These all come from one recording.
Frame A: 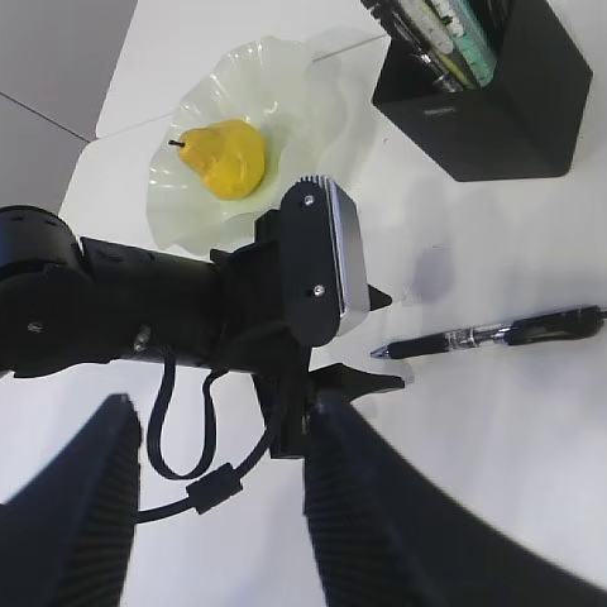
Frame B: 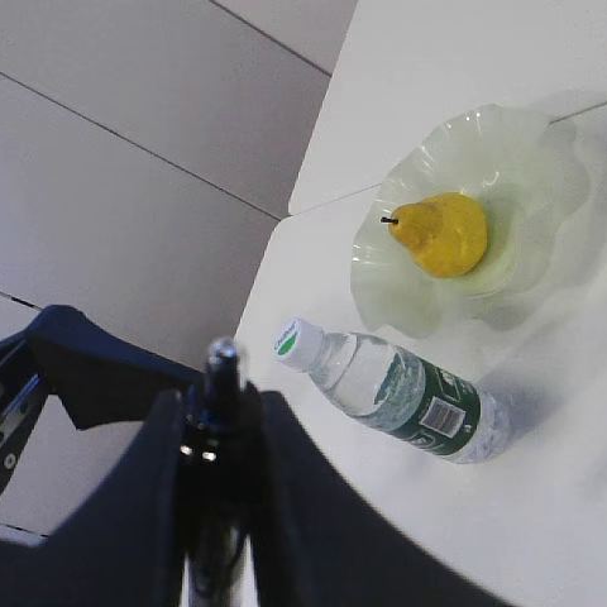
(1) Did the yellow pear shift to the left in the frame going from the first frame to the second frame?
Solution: no
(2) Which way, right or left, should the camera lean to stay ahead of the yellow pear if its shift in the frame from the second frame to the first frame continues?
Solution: left
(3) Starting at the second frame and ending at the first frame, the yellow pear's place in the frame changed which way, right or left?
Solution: left
